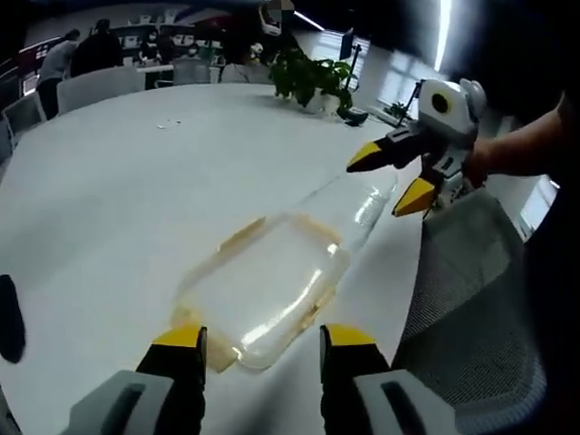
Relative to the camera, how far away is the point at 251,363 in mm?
136

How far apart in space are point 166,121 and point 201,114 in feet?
0.371

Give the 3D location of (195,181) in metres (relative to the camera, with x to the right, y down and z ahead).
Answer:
(-0.136, -0.054, 0.284)

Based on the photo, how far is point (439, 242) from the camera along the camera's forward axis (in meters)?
0.343

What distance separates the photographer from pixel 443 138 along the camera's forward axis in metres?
0.199

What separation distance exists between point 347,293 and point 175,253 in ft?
0.608

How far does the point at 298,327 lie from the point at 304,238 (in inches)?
4.46

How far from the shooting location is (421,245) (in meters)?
0.345

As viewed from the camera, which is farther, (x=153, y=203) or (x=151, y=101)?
(x=151, y=101)

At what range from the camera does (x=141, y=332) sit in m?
0.122

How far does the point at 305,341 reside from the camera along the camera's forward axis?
16.3cm

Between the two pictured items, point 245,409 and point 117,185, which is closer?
point 245,409

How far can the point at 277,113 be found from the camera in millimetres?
694

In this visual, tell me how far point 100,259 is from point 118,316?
0.069 metres

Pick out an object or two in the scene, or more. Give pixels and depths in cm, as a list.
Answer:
- green potted plant (311, 82): 71.5 cm
- round white table (107, 206): 20.0 cm

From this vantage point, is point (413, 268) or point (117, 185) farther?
point (413, 268)

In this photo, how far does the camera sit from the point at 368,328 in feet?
0.617

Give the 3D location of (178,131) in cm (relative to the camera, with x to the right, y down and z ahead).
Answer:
(-24.5, -19.5, 40.2)
